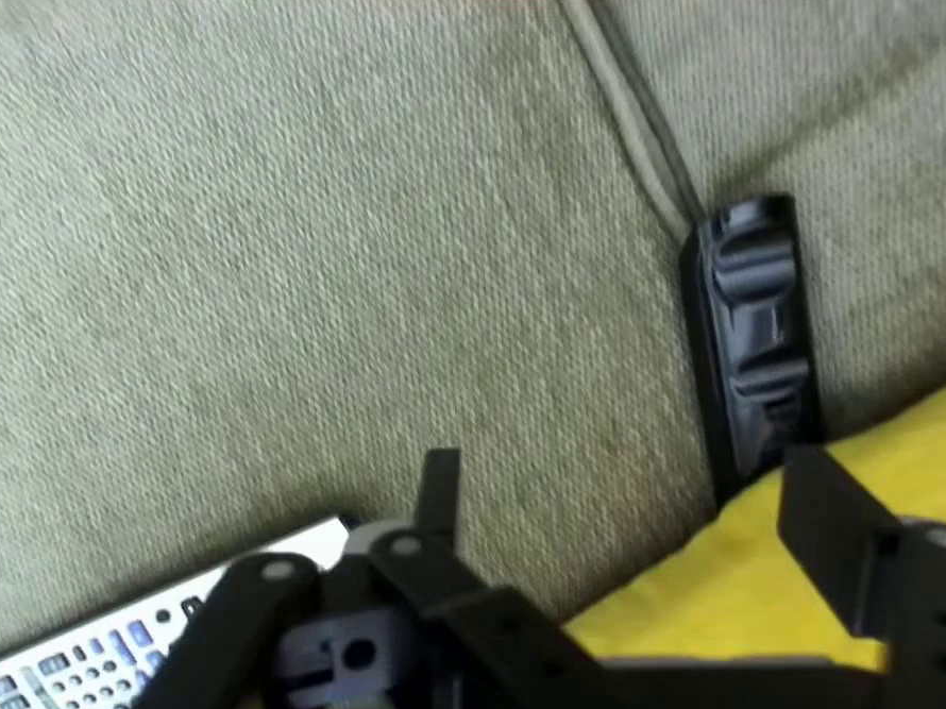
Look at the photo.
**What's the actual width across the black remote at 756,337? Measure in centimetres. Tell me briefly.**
Edge to edge, the black remote at 756,337 spans 4.2 centimetres.

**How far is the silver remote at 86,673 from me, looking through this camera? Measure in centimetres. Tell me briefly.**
The silver remote at 86,673 has a depth from the camera of 33.3 centimetres.

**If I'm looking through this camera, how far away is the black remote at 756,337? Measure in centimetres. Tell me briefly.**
Measured from the camera, the black remote at 756,337 is 29.1 centimetres away.

